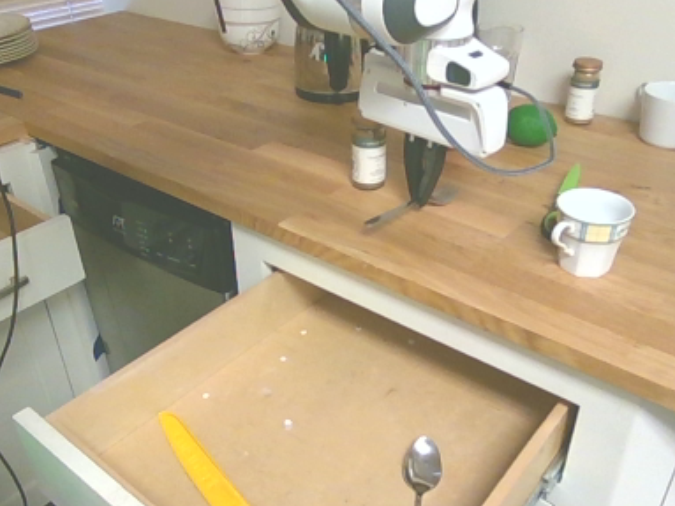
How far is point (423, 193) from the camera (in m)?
0.868
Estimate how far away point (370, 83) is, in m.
0.850
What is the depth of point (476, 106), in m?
0.747
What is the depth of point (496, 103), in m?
0.747
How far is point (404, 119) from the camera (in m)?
0.833
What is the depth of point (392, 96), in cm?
83.4
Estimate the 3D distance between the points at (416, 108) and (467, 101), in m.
0.076
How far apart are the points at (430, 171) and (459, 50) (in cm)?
15.6
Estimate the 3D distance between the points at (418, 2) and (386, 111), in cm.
20.9
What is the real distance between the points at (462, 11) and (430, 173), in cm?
19.7
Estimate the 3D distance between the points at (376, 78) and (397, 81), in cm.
3.3
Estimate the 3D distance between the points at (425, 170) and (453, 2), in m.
0.220
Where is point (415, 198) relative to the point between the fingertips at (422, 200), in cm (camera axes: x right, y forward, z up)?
-1.0, -0.6, 0.2
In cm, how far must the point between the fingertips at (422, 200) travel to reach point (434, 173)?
4.7
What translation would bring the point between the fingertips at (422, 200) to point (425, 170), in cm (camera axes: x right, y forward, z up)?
-0.1, -3.8, 3.4
